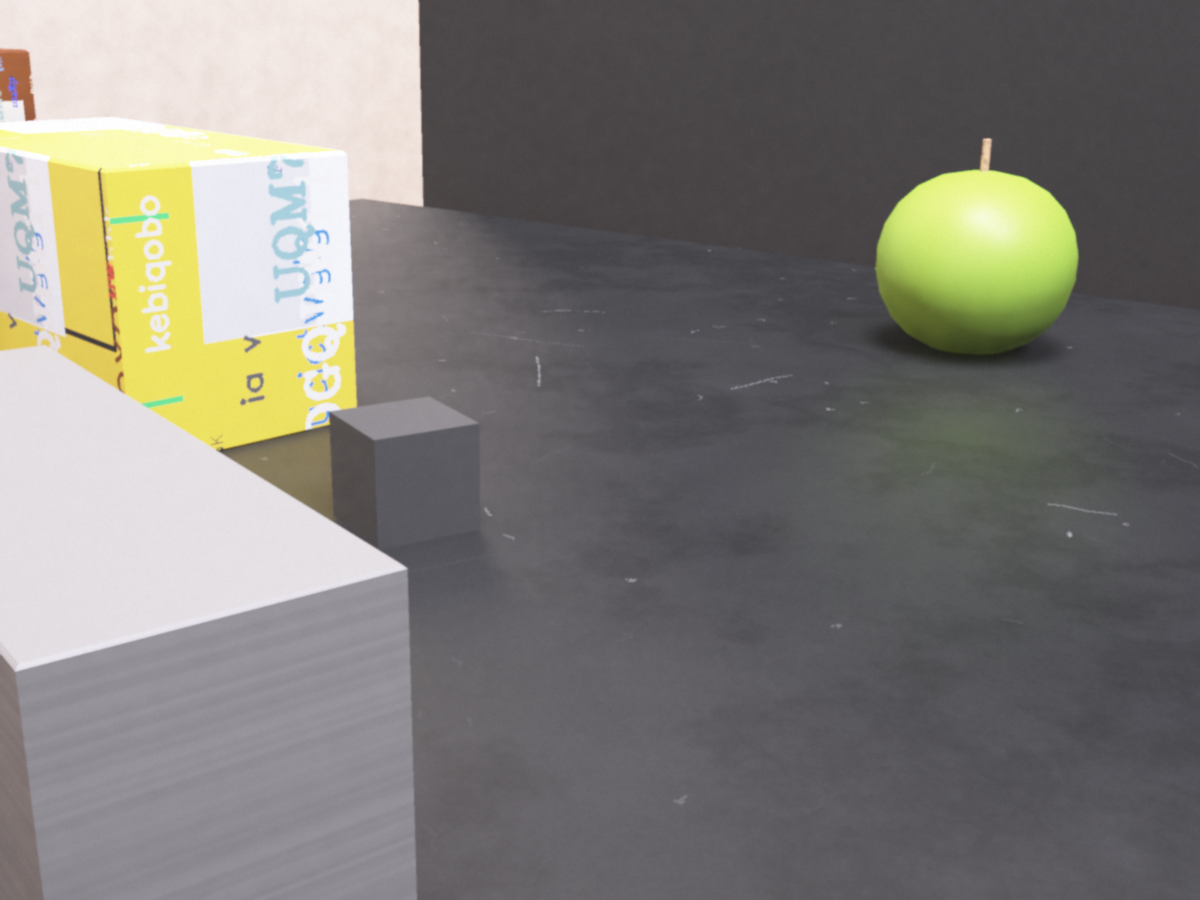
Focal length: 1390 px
Estimate the real-world distance between the block at (405, 471) and the box at (183, 270). Answer in a sentence.
The distance separating the block at (405, 471) and the box at (183, 270) is roughly 3 inches.

Say the depth of the block at (405, 471). Answer in a sentence.
The camera sees the block at (405, 471) at a depth of 11 inches.

Which is the more distant of the box at (183, 270) and the surface at (69, 380)? Answer in a sentence.
As for the box at (183, 270) and the surface at (69, 380), the farther away is the box at (183, 270).

I want to know how far the surface at (260, 750) is from the camera. Answer in a sentence.
From the viewpoint of this photo, the surface at (260, 750) is 5 inches away.

depth of the surface at (823, 721)
Answer in a sentence.
The surface at (823, 721) sits 9 inches from the camera.

Please report the distance between the lens and the surface at (225, 14). Answer in a sentence.
The surface at (225, 14) appears at a camera distance of 138 inches.

how far is it the surface at (225, 14) to the surface at (823, 721)
Answer in a sentence.
The vector from the surface at (225, 14) to the surface at (823, 721) has a length of 143 inches.

